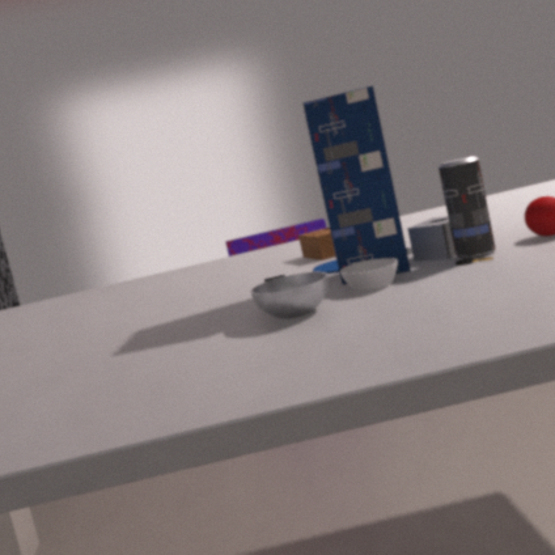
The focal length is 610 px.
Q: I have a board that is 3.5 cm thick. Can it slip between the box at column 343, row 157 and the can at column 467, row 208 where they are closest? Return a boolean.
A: True
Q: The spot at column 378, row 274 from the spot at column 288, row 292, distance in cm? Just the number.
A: 13.8
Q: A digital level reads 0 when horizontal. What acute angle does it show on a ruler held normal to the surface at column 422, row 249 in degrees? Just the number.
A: 0
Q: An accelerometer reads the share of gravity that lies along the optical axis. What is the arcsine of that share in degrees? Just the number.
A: 10
